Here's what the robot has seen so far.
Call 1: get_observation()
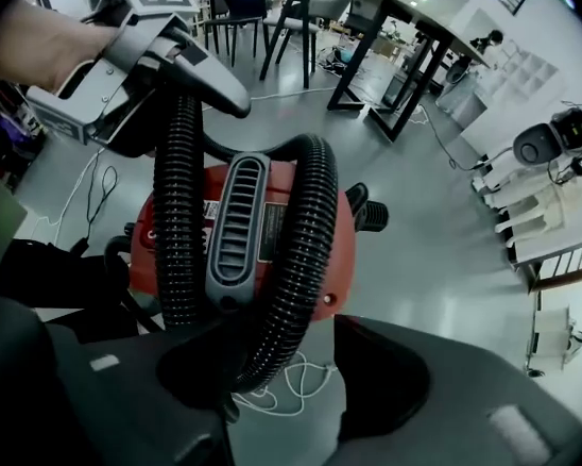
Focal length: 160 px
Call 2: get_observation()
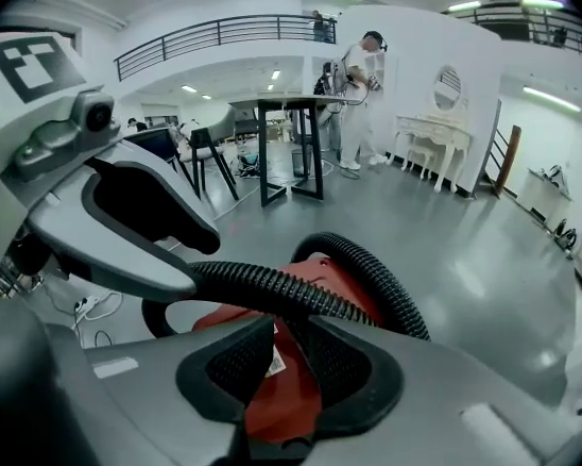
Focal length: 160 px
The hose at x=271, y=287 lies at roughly 0.12 meters from the camera.
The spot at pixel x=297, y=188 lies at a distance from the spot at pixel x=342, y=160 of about 1.09 meters.
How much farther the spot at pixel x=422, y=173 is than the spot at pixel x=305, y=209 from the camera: 0.54 meters.
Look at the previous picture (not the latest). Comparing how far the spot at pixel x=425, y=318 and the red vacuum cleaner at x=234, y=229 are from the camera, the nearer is the red vacuum cleaner at x=234, y=229.
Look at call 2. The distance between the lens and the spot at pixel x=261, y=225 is 1.07 meters.
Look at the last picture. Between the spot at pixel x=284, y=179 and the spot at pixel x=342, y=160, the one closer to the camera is the spot at pixel x=284, y=179.
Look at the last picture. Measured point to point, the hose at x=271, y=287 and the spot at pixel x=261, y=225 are 0.97 meters apart.
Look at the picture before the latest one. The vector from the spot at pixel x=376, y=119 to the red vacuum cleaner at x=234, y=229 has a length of 1.33 meters.
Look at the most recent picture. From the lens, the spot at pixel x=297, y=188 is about 1.40 meters away.
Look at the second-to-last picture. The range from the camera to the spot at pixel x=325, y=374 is 0.47 meters.
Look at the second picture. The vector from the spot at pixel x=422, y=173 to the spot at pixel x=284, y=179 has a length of 1.87 meters.
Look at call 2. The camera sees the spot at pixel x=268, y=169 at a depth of 2.04 meters.
